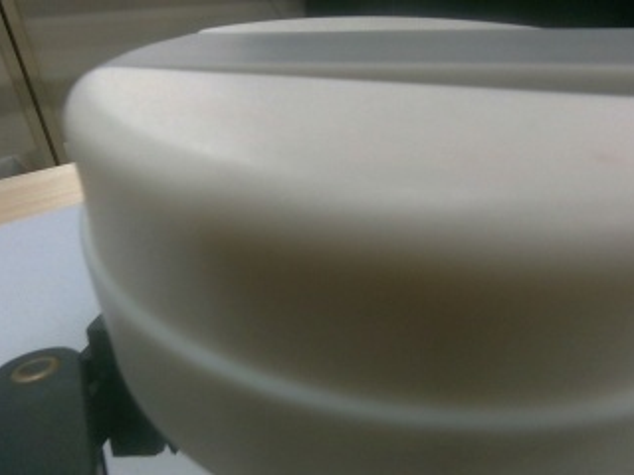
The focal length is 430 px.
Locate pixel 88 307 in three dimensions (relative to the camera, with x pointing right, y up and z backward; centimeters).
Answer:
(-10.2, -3.2, -19.7)

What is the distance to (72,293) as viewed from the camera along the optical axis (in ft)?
0.666

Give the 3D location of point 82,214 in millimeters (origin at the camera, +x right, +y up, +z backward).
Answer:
(-134, 13, -251)

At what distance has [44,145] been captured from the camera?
4.062 feet

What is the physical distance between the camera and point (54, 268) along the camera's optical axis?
21.6 cm

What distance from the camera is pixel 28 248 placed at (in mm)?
228

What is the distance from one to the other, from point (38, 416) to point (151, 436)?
0.069ft

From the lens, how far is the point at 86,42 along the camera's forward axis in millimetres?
1182

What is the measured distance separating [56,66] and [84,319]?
1.238 metres

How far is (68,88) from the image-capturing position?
120.8 cm

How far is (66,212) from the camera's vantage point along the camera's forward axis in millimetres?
254

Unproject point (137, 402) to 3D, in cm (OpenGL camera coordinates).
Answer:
(-3.1, -2.9, -7.7)

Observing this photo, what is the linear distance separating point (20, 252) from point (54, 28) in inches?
45.98

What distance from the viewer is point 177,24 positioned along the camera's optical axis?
131.5cm

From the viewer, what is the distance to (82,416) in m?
0.062
